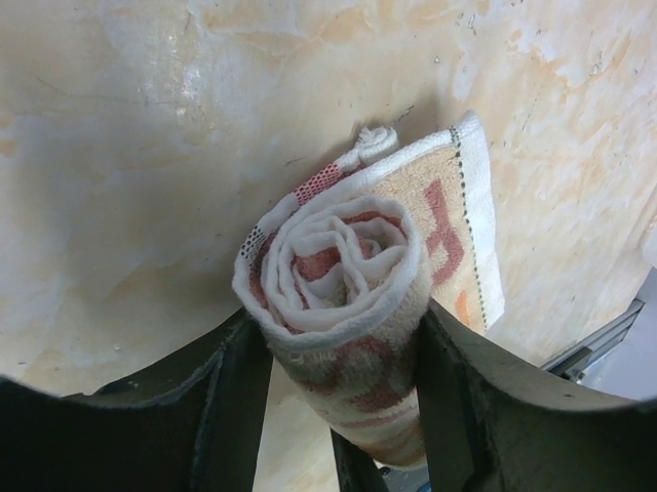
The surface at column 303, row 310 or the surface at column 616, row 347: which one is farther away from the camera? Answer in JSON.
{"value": "surface at column 616, row 347"}

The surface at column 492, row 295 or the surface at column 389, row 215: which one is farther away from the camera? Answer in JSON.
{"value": "surface at column 492, row 295"}

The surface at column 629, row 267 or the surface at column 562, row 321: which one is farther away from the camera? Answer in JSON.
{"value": "surface at column 629, row 267"}

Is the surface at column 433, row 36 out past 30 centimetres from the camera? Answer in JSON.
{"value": false}

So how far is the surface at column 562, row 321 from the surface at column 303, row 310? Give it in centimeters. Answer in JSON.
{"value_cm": 37.7}

